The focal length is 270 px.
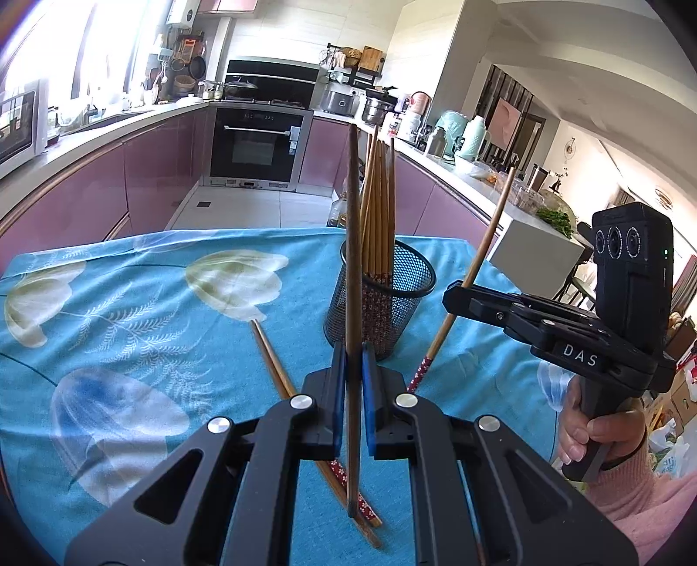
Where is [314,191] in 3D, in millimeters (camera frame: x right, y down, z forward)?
(-348, -849, 2422)

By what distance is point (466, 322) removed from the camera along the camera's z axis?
0.35 meters

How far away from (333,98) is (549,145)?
13.100 ft

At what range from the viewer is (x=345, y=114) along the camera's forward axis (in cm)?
212.9

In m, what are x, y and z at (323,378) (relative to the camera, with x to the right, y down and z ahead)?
(-0.011, 0.036, 0.096)

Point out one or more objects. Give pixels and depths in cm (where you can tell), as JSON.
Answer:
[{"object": "oven", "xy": [257, 148], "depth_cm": 201.8}, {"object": "black mesh holder", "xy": [384, 305]}, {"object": "lighter chopstick", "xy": [484, 253]}, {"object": "dark chopstick", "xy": [353, 261]}, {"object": "blue flowered tablecloth", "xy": [131, 305], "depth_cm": 21.7}]

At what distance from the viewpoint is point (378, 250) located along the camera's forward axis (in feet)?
0.83

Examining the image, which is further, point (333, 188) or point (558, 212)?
point (333, 188)

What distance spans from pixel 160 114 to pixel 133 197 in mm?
446

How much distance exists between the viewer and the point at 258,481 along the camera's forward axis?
0.153ft

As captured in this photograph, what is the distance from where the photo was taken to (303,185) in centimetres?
236.2

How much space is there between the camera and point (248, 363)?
0.733ft

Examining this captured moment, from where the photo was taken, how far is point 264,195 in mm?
2189

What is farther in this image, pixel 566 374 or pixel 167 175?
pixel 167 175

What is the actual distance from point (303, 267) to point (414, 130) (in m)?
1.65

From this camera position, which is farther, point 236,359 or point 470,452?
point 236,359

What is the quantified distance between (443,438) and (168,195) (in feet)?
5.93

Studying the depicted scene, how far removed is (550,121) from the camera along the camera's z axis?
3052 millimetres
